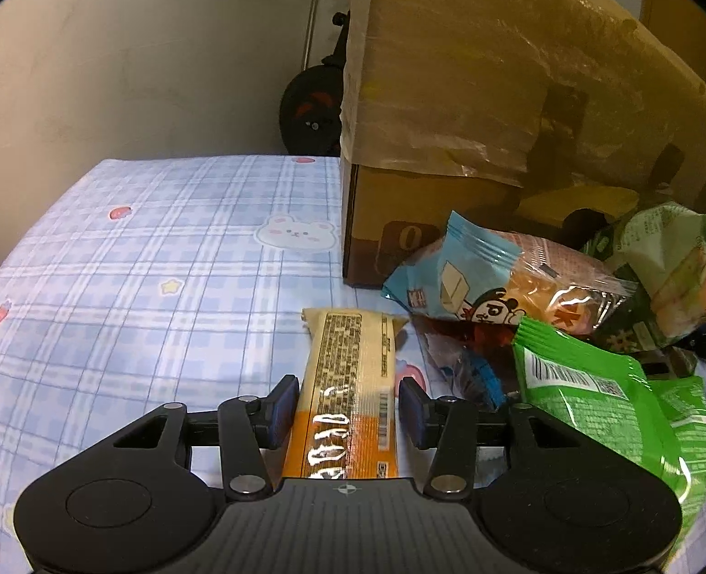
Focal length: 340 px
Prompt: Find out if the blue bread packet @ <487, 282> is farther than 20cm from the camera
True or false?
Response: False.

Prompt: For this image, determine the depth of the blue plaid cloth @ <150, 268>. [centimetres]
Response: About 21cm from the camera.

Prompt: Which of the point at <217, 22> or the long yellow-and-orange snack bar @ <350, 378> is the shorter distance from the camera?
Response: The long yellow-and-orange snack bar @ <350, 378> sits closer.

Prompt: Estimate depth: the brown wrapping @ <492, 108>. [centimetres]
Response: Close to 14cm.

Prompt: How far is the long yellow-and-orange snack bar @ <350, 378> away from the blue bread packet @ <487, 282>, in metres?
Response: Around 0.07m.

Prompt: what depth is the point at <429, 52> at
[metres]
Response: It's roughly 0.13m from the lens.

